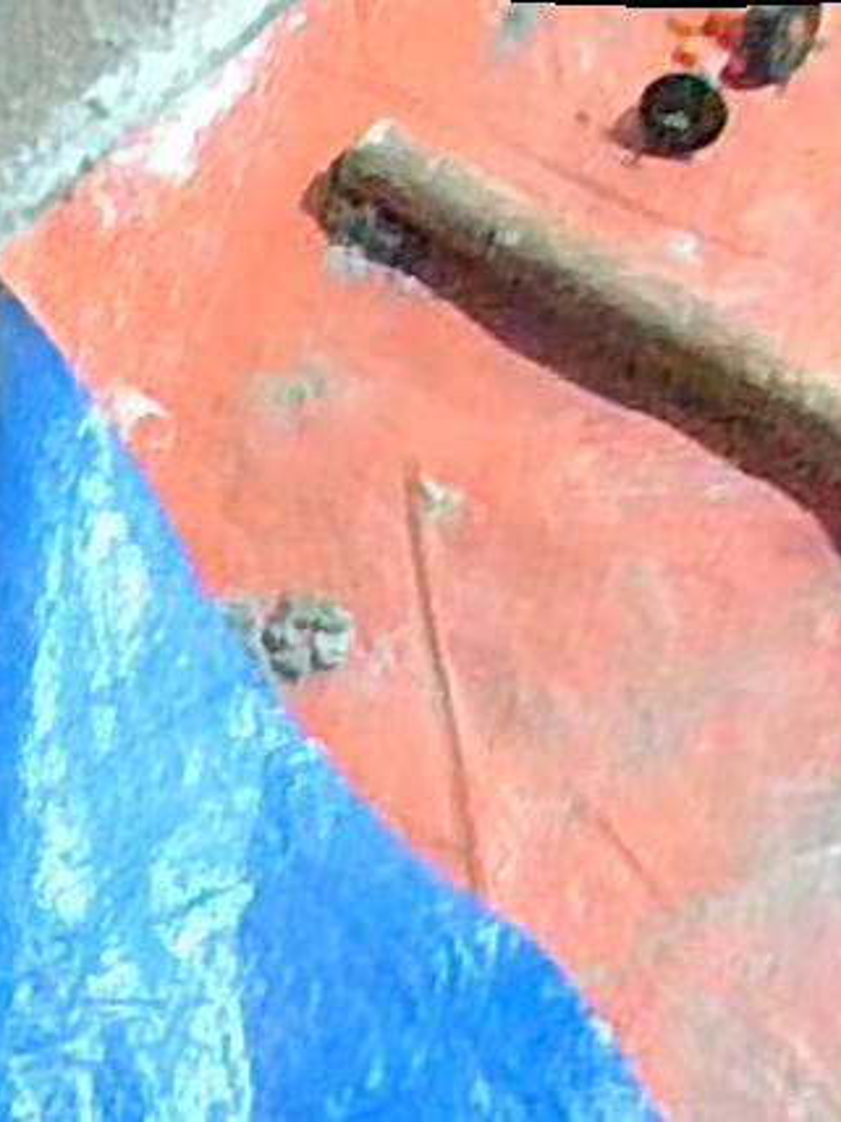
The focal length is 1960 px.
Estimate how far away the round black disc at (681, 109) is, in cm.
74.5
